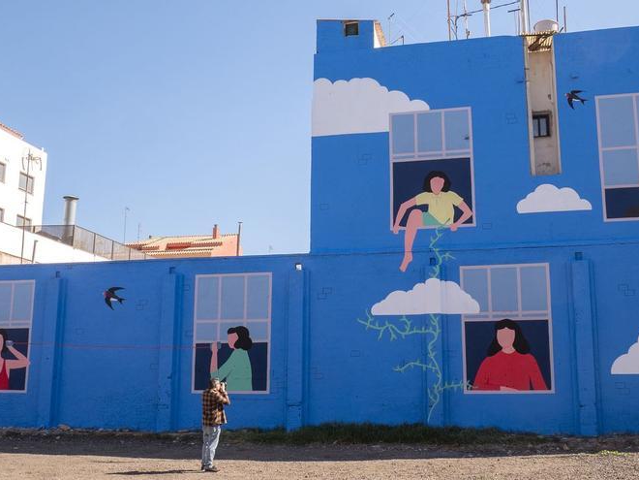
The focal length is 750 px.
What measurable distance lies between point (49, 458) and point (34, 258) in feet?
59.3

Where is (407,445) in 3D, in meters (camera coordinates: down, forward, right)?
(4.09, 14.91, 1.75)

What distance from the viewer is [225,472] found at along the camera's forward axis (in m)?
12.0

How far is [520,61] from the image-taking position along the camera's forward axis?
54.8 feet

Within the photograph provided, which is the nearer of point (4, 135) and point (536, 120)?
point (536, 120)

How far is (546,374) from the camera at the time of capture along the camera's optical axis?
15243 mm

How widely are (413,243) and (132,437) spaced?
24.4ft

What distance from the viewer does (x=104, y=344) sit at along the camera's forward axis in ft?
58.4

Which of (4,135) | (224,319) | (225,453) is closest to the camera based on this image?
(225,453)

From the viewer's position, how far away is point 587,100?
16.2 meters

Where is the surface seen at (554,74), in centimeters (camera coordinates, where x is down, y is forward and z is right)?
(-371, 1659, 525)

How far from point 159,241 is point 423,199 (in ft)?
105

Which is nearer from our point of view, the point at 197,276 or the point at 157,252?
the point at 197,276

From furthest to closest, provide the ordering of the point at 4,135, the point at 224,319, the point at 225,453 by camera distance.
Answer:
1. the point at 4,135
2. the point at 224,319
3. the point at 225,453

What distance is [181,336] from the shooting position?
1735 cm

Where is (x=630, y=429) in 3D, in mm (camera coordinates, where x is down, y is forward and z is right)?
(3773, 14731, 6215)

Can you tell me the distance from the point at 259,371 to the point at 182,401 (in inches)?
74.9

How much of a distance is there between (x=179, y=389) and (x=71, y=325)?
10.6ft

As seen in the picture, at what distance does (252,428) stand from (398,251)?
16.3 feet

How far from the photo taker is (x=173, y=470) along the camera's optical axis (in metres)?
12.2

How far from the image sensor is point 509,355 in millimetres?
15499

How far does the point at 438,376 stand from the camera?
15.7 meters

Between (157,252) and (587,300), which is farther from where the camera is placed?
(157,252)
